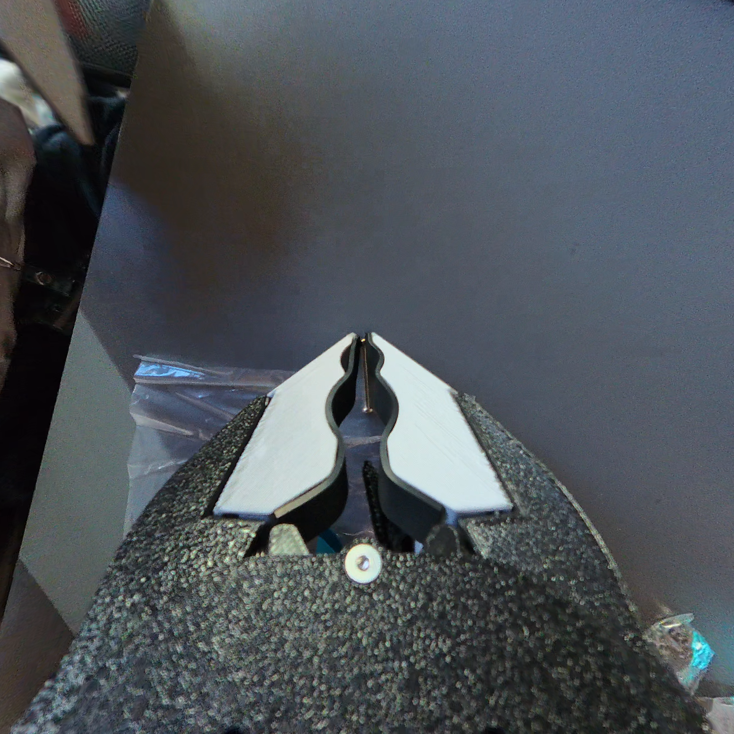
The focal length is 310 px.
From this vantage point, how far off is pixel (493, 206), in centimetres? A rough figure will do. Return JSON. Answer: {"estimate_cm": 15}
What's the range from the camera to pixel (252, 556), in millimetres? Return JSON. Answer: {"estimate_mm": 57}
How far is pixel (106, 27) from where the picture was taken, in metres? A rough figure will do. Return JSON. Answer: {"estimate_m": 0.23}
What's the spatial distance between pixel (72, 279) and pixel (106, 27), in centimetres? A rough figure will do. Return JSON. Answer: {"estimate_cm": 19}
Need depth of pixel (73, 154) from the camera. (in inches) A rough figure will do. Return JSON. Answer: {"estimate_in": 11}
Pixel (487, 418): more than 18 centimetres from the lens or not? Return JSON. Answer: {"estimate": false}
